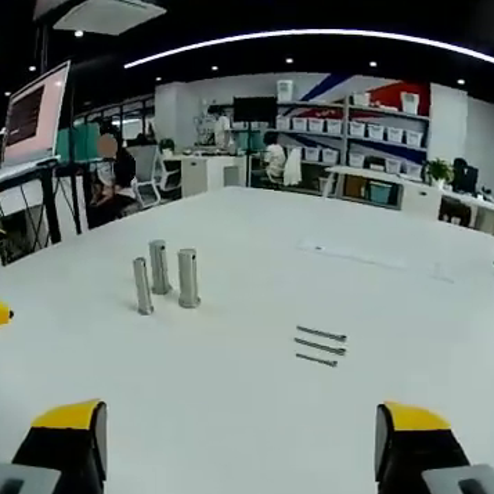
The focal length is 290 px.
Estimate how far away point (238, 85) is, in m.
4.955
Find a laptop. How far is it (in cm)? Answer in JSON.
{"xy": [35, 111], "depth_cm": 54.2}
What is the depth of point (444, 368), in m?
0.223
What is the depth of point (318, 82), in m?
4.439
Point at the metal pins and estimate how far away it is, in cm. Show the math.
Location: (162, 278)
Edges: (158, 239), (161, 293)
Apparent size = sqrt((161 - 158)^2 + (293 - 239)^2) = 54 px
True size: about 6.8 cm
Depth = focal length * true size / apparent size = 290 * 6.8 / 54 = 36.5 cm
